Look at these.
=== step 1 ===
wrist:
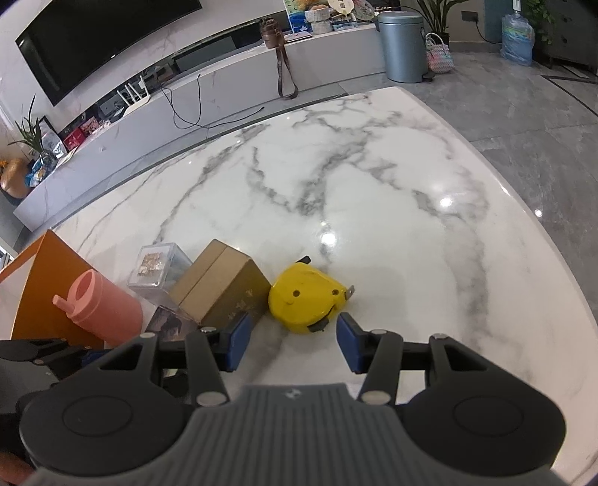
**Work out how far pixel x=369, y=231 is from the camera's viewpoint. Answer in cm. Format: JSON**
{"estimate_cm": 24.9}

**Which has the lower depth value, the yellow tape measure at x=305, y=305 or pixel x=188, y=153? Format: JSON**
{"estimate": "yellow tape measure at x=305, y=305"}

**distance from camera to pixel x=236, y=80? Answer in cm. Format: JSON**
{"estimate_cm": 131.5}

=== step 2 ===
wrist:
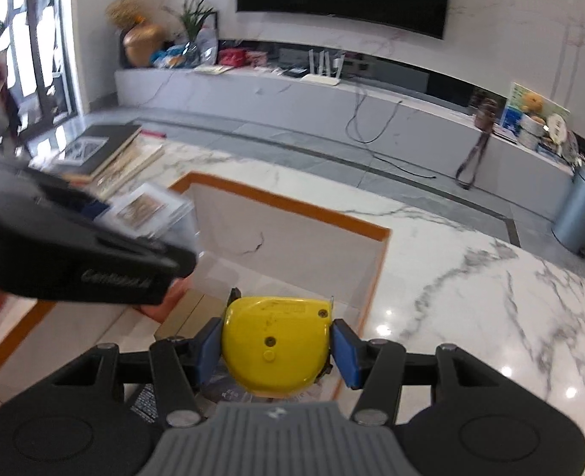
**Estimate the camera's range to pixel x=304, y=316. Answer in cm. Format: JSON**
{"estimate_cm": 13.8}

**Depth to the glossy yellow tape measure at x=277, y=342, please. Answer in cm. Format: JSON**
{"estimate_cm": 13.1}

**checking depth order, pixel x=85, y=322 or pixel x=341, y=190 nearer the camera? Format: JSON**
{"estimate": "pixel x=85, y=322"}

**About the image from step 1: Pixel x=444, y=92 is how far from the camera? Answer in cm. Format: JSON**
{"estimate_cm": 111.0}

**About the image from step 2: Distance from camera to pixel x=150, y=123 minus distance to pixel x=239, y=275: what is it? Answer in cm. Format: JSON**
{"estimate_cm": 149.5}

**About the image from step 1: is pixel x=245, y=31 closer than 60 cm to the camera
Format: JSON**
{"estimate": false}

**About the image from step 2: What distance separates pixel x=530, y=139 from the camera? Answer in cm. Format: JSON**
{"estimate_cm": 129.5}

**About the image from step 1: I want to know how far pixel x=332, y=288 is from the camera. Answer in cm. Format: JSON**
{"estimate_cm": 20.3}

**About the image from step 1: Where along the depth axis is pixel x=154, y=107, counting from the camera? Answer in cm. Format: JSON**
{"estimate_cm": 132.3}

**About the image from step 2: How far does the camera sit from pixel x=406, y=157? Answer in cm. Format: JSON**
{"estimate_cm": 157.8}

